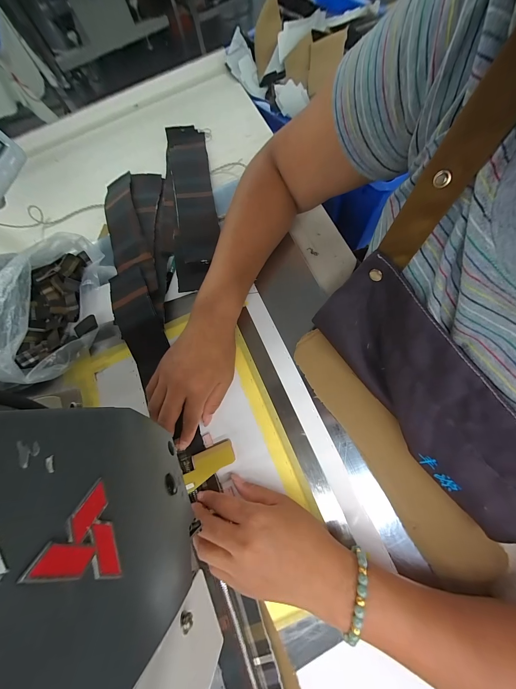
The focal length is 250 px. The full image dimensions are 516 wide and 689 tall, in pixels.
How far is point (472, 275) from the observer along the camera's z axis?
17.3 centimetres

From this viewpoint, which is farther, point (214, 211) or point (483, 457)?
point (214, 211)

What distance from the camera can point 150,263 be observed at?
353 millimetres

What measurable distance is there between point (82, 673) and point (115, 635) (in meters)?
0.014

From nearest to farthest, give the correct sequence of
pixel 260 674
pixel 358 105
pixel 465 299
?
pixel 465 299 < pixel 358 105 < pixel 260 674

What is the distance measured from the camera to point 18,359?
328 millimetres

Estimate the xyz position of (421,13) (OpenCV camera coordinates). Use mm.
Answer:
(105, -213, 159)

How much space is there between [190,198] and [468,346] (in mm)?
405

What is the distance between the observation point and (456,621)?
19.7cm

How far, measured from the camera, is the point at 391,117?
0.642 ft

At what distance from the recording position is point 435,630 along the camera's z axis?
192 millimetres

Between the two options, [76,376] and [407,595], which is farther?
[76,376]

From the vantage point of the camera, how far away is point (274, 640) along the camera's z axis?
0.790ft

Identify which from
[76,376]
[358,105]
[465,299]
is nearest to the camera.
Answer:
[465,299]

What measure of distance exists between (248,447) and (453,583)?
0.234 metres

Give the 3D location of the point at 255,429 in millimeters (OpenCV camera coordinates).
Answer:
(-3, 104, 300)

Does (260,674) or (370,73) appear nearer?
(370,73)

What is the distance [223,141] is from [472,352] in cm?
50.1

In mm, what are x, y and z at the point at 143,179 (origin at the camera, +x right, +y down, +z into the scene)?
(-197, -284, 423)

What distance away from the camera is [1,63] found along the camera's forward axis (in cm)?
121.7

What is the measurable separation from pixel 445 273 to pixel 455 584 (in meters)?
0.293

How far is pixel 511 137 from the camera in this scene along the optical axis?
0.142 metres

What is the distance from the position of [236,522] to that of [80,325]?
319mm
